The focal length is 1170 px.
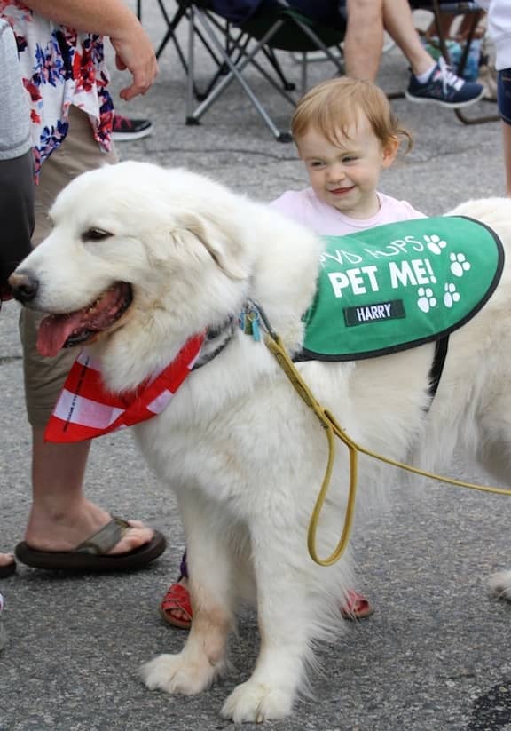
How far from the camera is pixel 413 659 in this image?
2.96 m

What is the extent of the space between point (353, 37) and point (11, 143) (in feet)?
14.9

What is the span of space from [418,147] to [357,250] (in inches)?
211

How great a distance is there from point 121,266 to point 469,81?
6964mm

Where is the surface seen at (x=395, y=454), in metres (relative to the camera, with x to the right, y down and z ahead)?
(0.34, 0.21, 2.84)

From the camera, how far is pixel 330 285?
2703 mm

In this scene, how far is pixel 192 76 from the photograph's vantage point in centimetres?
860

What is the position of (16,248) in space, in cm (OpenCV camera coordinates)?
(-56, -28, 276)

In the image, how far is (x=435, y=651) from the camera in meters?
2.99

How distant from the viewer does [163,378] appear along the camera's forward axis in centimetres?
259

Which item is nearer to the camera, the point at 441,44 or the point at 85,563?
the point at 85,563

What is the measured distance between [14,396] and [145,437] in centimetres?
216

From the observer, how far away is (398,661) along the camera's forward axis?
2.95 metres

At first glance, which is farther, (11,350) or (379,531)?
(11,350)

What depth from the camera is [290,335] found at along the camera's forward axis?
8.73 feet

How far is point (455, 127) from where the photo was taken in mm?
8484

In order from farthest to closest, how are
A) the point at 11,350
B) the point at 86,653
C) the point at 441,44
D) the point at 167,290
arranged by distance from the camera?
the point at 441,44 > the point at 11,350 > the point at 86,653 > the point at 167,290

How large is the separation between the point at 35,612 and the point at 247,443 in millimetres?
963

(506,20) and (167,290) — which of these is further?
(506,20)

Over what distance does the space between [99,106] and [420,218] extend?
3.04 ft

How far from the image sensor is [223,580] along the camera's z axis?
2885mm

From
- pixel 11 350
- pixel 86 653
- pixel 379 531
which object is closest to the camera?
pixel 86 653

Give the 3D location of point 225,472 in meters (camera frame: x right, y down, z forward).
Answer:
(-0.07, 0.24, 2.65)
